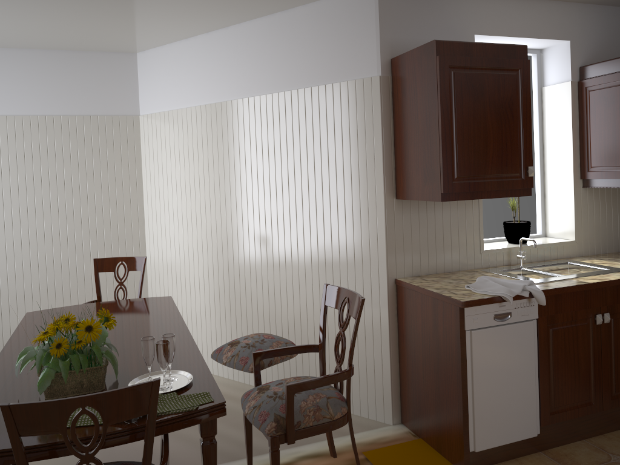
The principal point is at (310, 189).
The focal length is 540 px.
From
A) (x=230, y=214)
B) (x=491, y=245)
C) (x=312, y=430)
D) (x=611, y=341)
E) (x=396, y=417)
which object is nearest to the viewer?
(x=312, y=430)

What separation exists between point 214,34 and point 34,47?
1402mm

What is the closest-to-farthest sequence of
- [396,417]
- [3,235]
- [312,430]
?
1. [312,430]
2. [396,417]
3. [3,235]

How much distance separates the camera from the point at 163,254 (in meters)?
4.18

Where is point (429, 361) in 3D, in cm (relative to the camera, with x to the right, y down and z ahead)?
(60, 87, 270)

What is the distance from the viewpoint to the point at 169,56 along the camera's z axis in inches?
159

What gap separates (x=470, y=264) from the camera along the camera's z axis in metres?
3.17

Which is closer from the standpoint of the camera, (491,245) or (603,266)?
(603,266)

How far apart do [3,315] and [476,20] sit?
12.7 feet

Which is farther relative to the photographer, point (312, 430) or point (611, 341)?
point (611, 341)

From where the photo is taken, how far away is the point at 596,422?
9.07ft

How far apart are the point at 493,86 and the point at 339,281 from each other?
1385mm

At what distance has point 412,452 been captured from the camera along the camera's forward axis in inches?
106

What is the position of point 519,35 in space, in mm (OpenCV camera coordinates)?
(1285, -945, 3278)

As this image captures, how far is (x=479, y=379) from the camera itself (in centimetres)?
248

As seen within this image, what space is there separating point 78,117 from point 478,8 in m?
2.99

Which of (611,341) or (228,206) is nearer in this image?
(611,341)

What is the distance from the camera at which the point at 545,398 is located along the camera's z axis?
103 inches

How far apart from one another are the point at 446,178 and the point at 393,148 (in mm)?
487

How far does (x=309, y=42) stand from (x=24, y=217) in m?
2.52

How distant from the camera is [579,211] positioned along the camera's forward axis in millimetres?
3454

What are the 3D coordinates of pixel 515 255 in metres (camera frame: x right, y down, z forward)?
(1.26, 0.41, 3.28)

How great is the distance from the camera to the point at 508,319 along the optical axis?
8.33 feet
